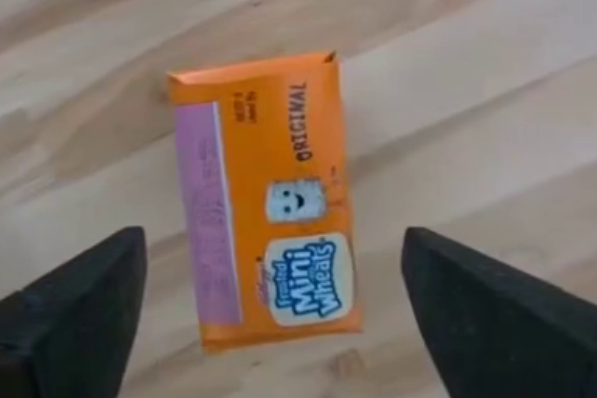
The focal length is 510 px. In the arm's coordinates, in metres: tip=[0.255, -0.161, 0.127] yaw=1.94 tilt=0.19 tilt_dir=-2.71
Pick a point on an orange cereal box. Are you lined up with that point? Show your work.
Orange cereal box: pixel (263, 201)
Where the gripper would land: (272, 232)
Offset right in the picture: about -0.002 m
Offset up in the picture: about 0.007 m
Picture right, in the arm's axes = (cos(yaw), sin(yaw)) = (cos(1.94), sin(1.94)) = (-0.361, 0.933)
Picture up, in the arm's axes = (-sin(yaw), cos(yaw)) = (-0.933, -0.361)
Move = offset right * picture right + offset up * picture up = -0.002 * (-0.361, 0.933) + 0.007 * (-0.933, -0.361) = (-0.006, -0.004) m
Goal = tip + move = (0.255, -0.161) + (-0.006, -0.004) = (0.249, -0.165) m
Length of the move = sqrt((-0.006)^2 + (-0.004)^2) = 0.007 m
Lined up (within 0.02 m)? 0.007 < 0.02, so yes
